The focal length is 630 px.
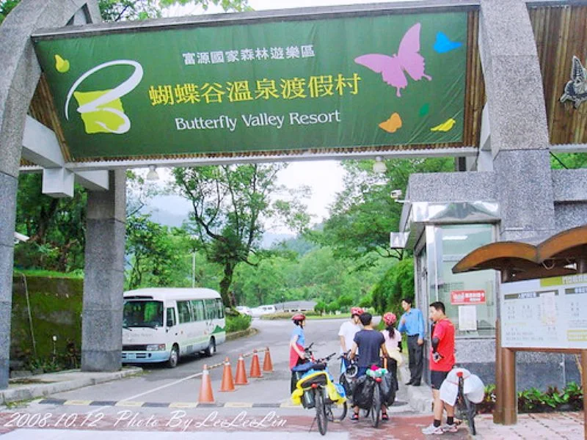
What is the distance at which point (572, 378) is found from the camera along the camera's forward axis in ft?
31.9

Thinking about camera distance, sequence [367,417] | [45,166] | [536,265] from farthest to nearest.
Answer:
[45,166] > [367,417] > [536,265]

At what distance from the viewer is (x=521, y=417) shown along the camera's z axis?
343 inches

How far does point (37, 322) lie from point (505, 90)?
14360mm

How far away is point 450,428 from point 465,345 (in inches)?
95.0

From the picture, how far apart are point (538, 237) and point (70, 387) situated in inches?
416

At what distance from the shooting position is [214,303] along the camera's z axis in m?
25.8

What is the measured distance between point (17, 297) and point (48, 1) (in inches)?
339

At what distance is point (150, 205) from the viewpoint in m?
39.2

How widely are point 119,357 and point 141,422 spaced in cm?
787

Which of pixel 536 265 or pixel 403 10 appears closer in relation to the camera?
pixel 536 265

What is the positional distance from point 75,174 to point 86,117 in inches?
69.7

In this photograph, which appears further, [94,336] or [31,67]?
[94,336]

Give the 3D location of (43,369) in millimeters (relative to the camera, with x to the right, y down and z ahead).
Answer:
(-6767, 4045, 17062)

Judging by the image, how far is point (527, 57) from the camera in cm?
1060

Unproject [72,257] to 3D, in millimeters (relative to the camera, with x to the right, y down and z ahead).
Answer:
(-8933, 1526, 25438)

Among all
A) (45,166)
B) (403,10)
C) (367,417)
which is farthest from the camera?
(45,166)

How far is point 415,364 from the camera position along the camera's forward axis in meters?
11.9

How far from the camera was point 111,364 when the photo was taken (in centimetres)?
1653

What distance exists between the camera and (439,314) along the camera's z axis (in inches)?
328

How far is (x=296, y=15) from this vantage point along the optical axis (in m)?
12.2

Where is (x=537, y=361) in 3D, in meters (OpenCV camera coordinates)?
(3.75, 2.18, 9.68)

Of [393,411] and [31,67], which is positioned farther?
[31,67]
